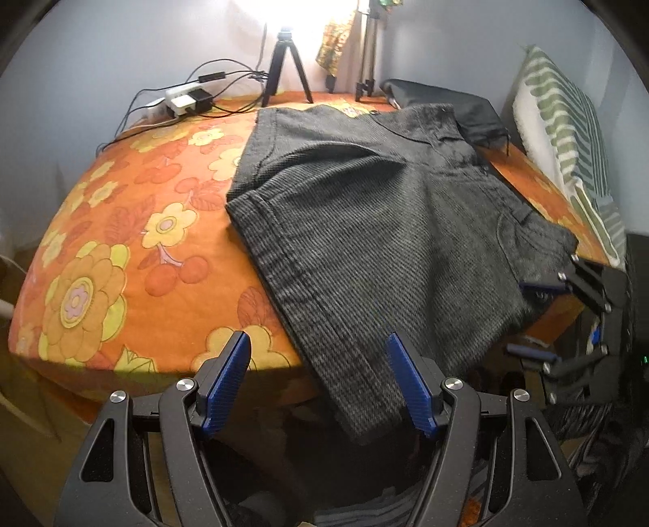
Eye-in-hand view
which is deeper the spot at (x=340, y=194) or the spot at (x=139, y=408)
The spot at (x=340, y=194)
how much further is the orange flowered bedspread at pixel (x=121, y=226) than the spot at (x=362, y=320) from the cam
5.6 centimeters
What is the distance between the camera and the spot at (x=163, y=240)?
21.4 centimeters
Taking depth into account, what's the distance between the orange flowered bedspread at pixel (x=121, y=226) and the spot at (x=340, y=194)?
25.8 centimeters
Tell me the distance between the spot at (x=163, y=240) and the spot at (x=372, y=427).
24.5 centimeters
